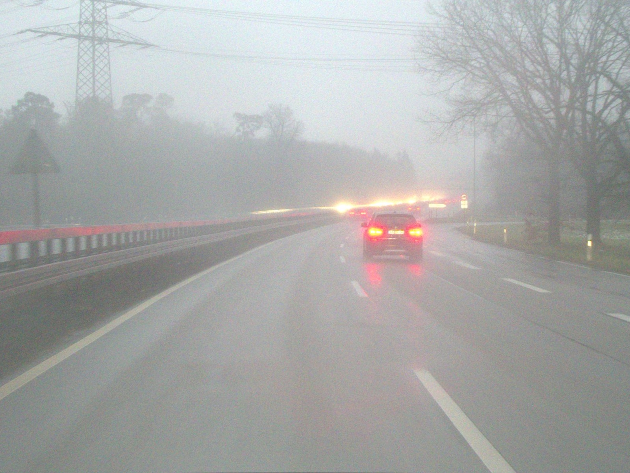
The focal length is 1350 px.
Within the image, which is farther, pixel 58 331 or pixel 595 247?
pixel 595 247

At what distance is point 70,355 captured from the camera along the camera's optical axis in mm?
14116

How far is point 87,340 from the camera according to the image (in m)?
15.6

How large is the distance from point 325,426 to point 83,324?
815 cm

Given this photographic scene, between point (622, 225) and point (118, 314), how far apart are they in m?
31.2

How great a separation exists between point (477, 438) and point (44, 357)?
5852 mm

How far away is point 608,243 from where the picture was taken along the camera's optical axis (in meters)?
47.5

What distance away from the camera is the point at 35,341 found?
15.3 meters

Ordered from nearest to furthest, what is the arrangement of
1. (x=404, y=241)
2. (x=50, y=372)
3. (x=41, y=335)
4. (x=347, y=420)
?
(x=347, y=420) < (x=50, y=372) < (x=41, y=335) < (x=404, y=241)

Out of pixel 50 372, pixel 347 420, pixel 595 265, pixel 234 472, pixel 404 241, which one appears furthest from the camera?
pixel 595 265

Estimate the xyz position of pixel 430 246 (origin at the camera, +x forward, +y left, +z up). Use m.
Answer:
(42.74, -3.64, -0.31)

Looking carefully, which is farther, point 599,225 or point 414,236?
point 599,225

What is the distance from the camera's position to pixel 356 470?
8117 millimetres

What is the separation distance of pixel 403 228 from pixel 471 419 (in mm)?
32540

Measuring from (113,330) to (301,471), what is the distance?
9.67m

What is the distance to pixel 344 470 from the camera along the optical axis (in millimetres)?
8176

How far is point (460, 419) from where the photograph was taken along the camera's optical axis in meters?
10.2

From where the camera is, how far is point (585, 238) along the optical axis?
47657 millimetres

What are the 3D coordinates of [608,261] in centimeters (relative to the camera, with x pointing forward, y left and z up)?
(4745, -1027, -85)

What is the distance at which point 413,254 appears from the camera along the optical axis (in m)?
42.9

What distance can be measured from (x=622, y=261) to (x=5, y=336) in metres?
35.3

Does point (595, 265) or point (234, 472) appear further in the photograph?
point (595, 265)

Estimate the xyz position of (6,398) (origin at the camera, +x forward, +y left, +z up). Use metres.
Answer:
(10.84, 2.49, -1.30)
